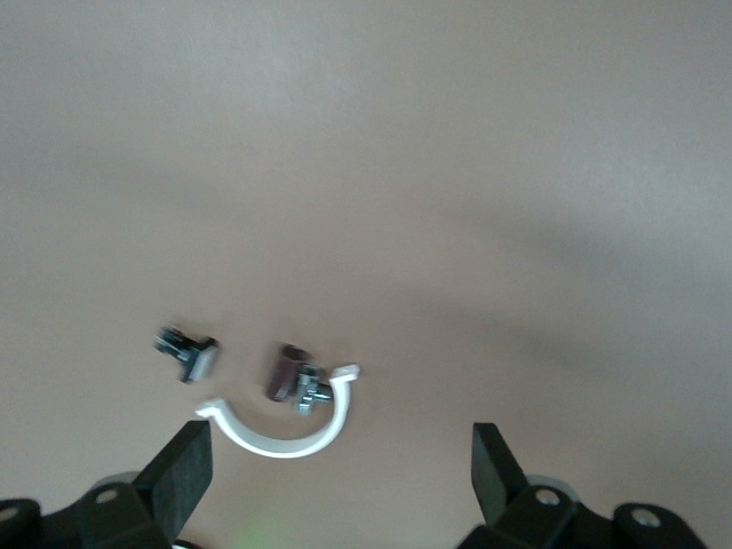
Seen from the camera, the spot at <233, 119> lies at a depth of 44.1 centimeters.
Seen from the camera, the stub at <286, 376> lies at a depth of 49.6 centimeters.
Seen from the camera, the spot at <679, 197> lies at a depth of 42.9 centimeters.
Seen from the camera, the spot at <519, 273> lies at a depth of 46.5 centimeters.
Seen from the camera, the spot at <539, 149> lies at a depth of 42.6 centimeters.
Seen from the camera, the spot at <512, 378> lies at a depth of 50.2 centimeters.
